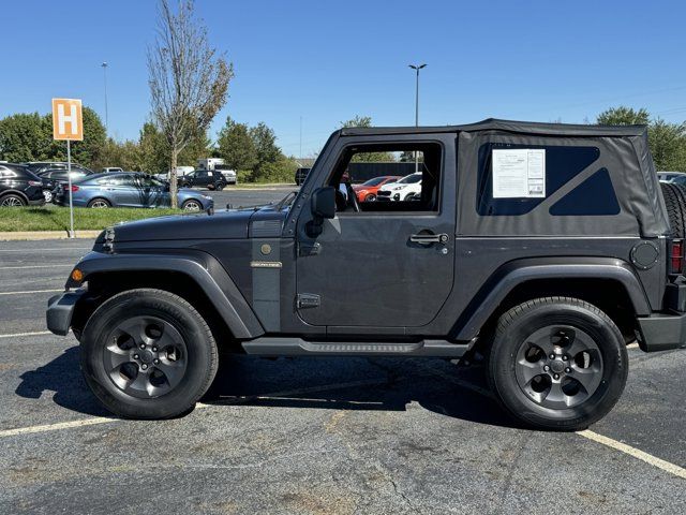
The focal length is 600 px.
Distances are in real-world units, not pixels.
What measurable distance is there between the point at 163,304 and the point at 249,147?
6344 cm

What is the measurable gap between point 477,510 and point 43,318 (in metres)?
5.52

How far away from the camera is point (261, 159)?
6681cm

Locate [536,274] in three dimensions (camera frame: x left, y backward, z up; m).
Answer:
(-1.18, -3.62, -0.10)

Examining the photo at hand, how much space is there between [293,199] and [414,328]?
1.23m

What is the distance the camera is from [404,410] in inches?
164

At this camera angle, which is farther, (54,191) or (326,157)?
(54,191)

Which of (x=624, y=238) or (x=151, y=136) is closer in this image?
(x=624, y=238)

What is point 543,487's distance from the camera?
10.1 ft

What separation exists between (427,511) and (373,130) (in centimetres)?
229

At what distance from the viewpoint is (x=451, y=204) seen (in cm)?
376

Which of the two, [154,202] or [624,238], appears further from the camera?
[154,202]

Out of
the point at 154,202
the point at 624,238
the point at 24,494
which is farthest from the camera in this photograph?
the point at 154,202

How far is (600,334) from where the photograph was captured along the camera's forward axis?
3.69 meters

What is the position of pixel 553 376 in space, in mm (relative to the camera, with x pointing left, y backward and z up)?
(-1341, -3793, -754)

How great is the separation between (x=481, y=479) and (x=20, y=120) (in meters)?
84.8

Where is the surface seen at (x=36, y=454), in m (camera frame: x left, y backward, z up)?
(1.76, -3.43, -1.13)

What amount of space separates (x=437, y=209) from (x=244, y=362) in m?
2.42

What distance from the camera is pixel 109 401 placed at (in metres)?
3.90

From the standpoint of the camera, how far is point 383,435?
3.73 meters

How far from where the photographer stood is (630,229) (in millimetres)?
3701

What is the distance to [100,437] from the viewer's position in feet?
12.1

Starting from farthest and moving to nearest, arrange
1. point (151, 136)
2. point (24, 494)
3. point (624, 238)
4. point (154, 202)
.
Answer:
point (151, 136), point (154, 202), point (624, 238), point (24, 494)
